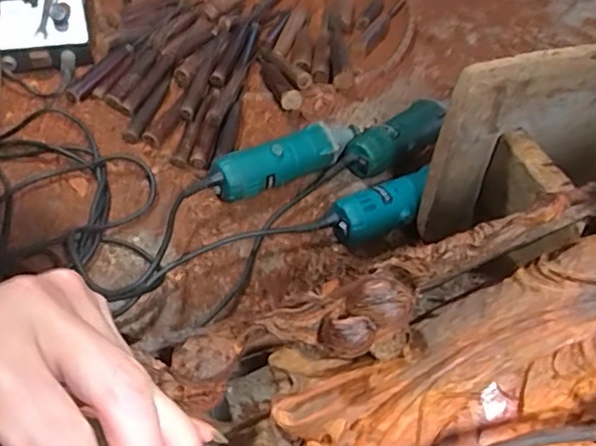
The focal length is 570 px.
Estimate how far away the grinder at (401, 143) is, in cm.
70.9
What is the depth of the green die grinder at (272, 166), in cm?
66.7
